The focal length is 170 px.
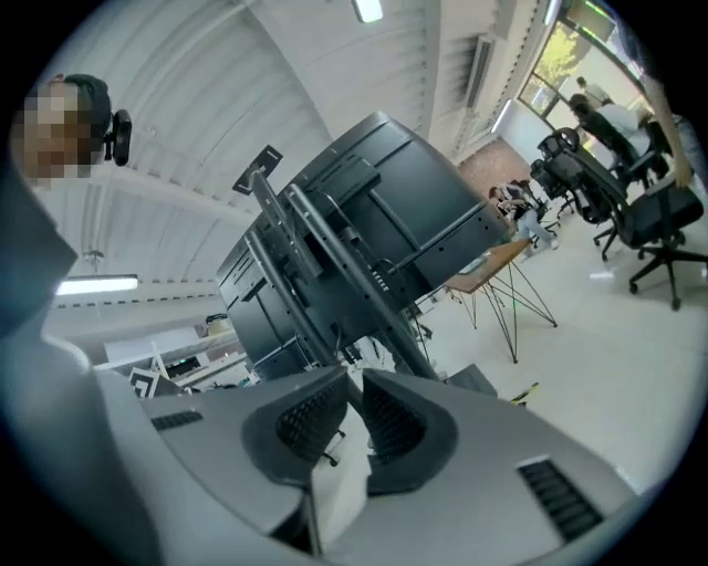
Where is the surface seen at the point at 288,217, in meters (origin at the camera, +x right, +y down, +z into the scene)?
(-0.217, -0.207, 0.500)

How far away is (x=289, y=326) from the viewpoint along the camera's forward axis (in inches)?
23.82

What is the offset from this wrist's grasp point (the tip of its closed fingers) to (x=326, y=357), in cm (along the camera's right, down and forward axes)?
(-7.0, 15.6, 32.0)

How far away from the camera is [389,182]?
493 mm

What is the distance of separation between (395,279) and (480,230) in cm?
28.4

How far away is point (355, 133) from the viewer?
21.29 inches

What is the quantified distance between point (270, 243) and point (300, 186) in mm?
273

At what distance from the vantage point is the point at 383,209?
0.496 m

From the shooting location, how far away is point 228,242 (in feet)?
6.879

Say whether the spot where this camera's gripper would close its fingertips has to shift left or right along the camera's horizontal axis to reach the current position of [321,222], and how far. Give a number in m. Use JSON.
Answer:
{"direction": "left", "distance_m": 0.082}

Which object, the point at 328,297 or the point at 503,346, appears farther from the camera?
the point at 503,346

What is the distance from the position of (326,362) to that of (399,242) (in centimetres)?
40.1

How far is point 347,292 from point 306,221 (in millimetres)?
236

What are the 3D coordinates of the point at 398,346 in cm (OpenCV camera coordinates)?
(10.2, 15.5, 37.0)

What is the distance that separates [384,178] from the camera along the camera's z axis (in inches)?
19.64

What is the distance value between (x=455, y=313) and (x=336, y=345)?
2635 mm

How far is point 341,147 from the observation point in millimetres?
555

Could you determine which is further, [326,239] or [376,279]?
[376,279]

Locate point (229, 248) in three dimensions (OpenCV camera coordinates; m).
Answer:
(-1.952, -0.511, 2.207)

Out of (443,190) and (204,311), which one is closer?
(443,190)

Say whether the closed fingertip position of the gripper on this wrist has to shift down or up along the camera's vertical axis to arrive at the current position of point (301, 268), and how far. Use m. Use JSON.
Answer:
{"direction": "up", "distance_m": 0.092}

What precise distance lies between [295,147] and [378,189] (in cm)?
183.2

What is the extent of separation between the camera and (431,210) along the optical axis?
1.495 ft

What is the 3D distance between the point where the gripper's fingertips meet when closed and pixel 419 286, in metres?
0.397

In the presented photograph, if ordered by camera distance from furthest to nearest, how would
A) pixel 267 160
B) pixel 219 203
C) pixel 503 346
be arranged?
pixel 219 203, pixel 503 346, pixel 267 160

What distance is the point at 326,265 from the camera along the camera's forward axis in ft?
1.717

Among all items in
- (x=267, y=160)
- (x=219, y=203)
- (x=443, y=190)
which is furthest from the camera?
(x=219, y=203)
